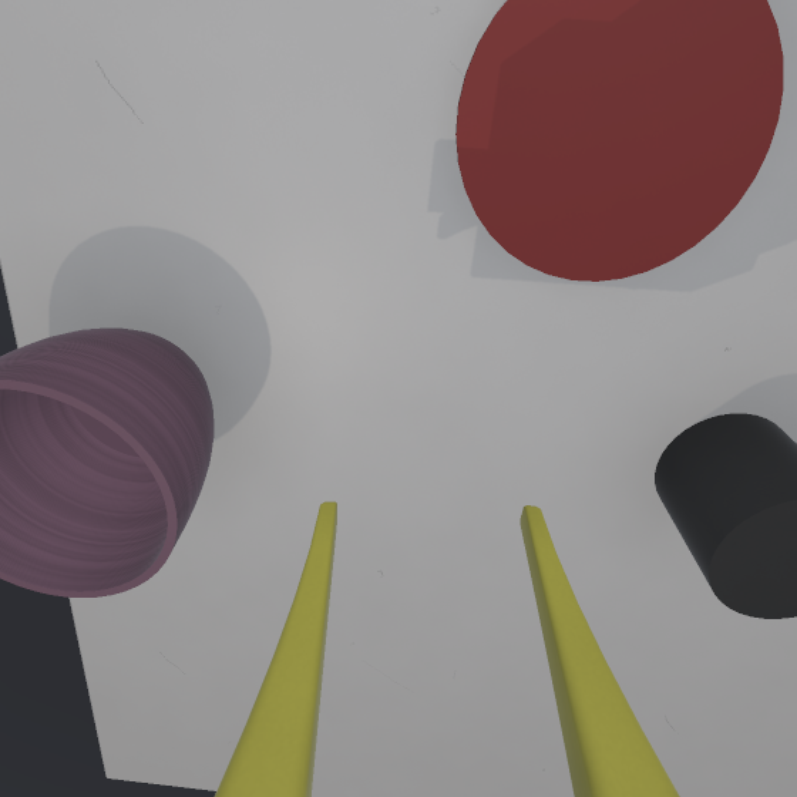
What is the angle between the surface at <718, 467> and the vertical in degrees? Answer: 0 degrees
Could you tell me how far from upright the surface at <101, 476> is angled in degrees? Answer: 16 degrees
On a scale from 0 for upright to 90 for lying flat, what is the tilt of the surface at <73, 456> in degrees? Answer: 17 degrees
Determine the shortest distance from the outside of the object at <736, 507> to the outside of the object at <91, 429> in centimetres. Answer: 16 centimetres
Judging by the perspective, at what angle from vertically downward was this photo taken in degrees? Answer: 28 degrees
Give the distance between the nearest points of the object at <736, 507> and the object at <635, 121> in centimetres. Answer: 6 centimetres
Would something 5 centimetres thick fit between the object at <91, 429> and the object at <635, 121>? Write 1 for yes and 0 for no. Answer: 1
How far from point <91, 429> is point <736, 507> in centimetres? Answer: 22 centimetres
